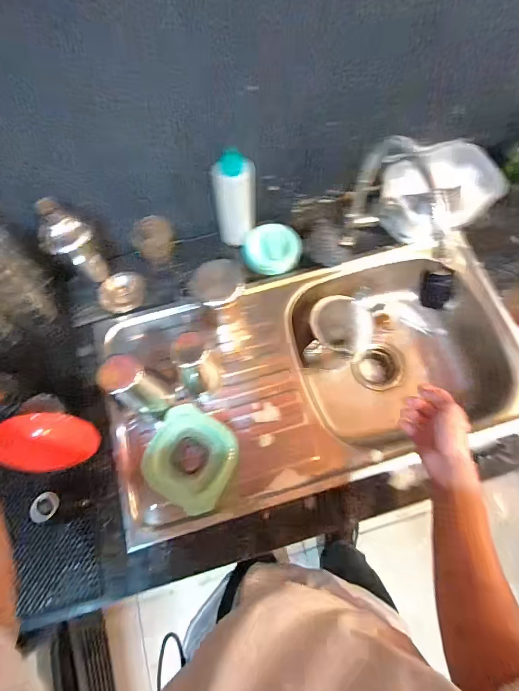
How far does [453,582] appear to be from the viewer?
437 millimetres

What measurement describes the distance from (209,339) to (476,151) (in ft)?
2.100

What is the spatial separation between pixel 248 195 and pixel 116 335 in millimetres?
357

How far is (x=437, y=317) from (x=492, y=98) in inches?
16.50

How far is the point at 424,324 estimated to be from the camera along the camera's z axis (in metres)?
0.857

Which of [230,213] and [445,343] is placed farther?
[445,343]

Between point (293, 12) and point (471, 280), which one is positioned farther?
point (471, 280)

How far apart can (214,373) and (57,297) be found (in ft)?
1.099

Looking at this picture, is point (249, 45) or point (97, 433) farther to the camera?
point (249, 45)

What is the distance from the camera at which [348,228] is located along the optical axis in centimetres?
75.2

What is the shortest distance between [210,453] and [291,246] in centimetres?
42.4

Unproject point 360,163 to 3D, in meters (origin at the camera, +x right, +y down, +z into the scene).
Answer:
(0.213, -0.386, 0.814)

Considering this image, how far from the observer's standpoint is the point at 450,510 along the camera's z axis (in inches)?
18.26

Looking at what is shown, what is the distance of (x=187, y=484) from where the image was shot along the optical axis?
57.7cm

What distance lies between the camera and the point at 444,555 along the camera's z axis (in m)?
0.452

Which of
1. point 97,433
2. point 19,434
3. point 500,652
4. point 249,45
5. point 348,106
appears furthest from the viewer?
point 348,106

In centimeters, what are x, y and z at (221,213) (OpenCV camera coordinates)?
(-7.2, -24.7, 71.3)

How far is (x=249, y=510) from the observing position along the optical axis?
0.610 meters

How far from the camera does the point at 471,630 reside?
0.410 m

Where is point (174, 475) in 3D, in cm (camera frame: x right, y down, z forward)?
(-13.1, 20.0, 57.5)

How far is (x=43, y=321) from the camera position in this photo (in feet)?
2.251

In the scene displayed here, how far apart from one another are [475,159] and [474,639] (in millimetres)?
795

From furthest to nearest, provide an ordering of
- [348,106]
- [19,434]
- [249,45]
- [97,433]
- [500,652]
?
[348,106] → [249,45] → [97,433] → [19,434] → [500,652]
